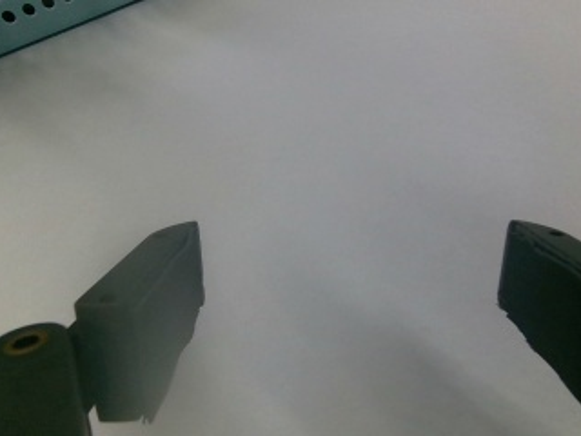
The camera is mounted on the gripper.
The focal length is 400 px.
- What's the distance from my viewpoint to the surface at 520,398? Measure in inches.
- around 4.7 inches
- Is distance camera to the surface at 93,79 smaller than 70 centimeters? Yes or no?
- yes
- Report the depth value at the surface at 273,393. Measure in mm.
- around 134 millimeters
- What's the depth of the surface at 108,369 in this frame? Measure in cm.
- around 6.7 centimeters
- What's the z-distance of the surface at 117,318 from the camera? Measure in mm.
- around 65 millimeters
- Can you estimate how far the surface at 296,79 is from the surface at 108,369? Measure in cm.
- around 21.6 centimeters
